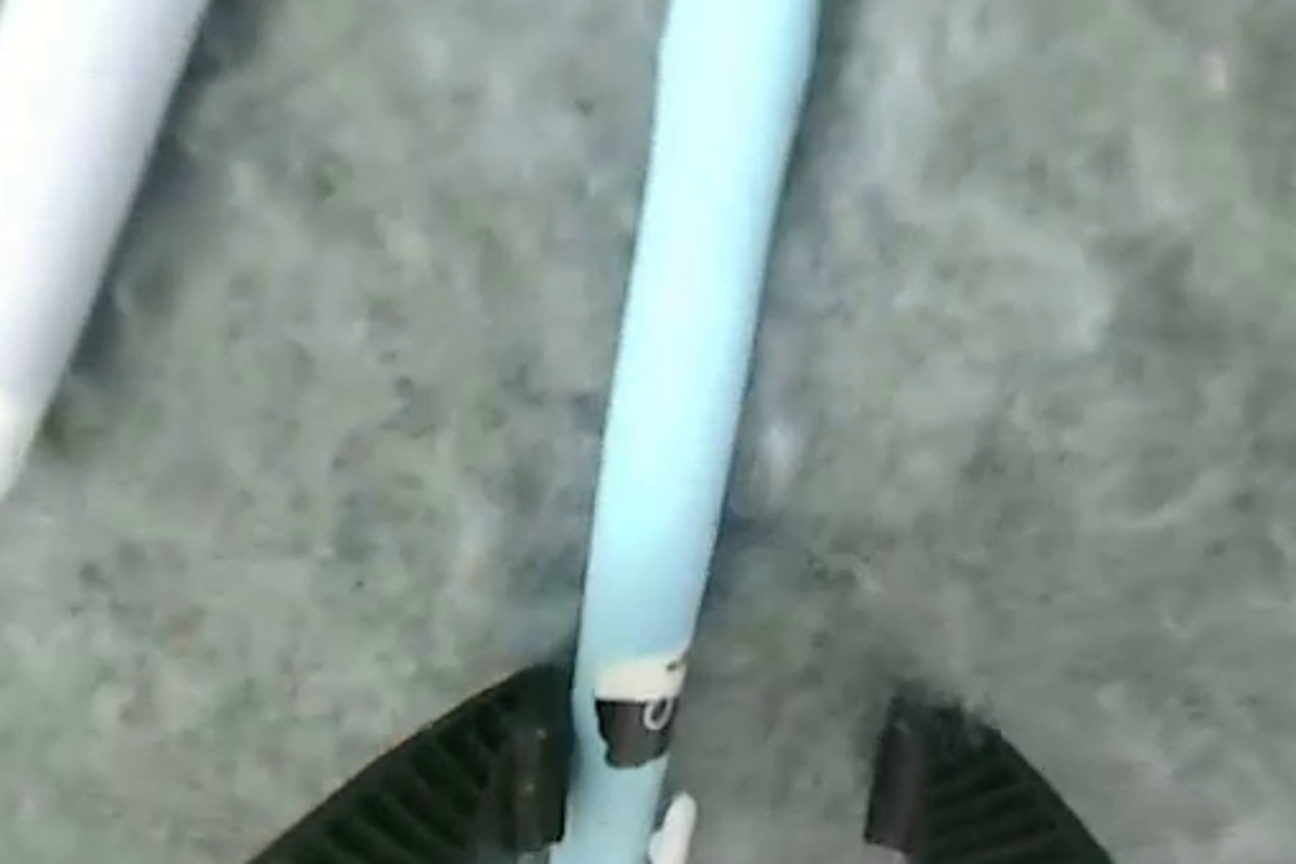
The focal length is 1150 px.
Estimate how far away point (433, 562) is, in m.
0.112
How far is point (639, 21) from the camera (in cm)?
9.0
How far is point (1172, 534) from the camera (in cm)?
10.9
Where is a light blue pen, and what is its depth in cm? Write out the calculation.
Position in the image: (700, 349)
Opposite edges: (597, 510), (717, 529)
Span in the image = √((717 - 597)² + (529 - 510)²) = 121 px
Real span ≈ 1.1 cm
Depth = focal length × real span / span in the image = 1150 × 1.1 / 121 = 10.5 cm
